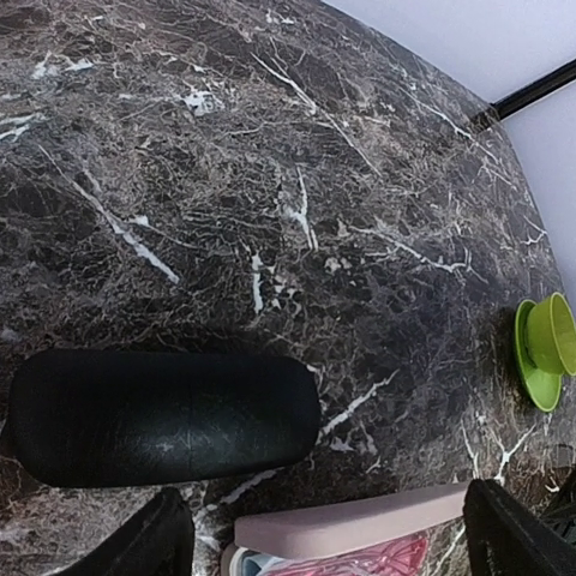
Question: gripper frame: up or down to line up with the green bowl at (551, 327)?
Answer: down

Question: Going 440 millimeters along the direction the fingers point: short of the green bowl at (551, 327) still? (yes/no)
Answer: no

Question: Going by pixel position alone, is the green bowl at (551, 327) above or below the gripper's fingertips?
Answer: above

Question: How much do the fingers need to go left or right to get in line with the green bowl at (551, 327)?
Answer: right by 0.271 meters

